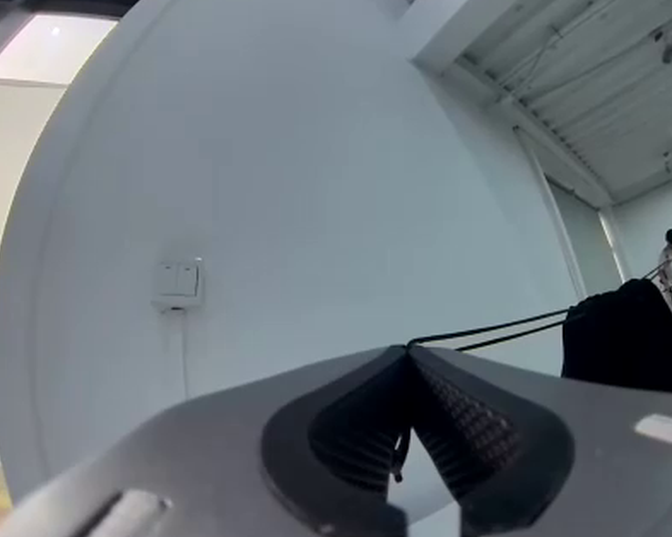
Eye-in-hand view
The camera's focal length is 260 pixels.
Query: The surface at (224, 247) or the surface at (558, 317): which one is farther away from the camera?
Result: The surface at (558, 317) is deeper.
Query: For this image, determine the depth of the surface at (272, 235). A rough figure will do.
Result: Looks like 23 inches.
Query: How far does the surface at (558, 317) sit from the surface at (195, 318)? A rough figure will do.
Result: About 58 inches apart.
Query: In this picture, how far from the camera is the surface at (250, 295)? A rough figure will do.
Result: Depth: 21 inches.
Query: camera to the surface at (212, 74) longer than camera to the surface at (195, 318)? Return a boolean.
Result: True
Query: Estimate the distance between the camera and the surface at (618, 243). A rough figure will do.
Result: 110 inches.
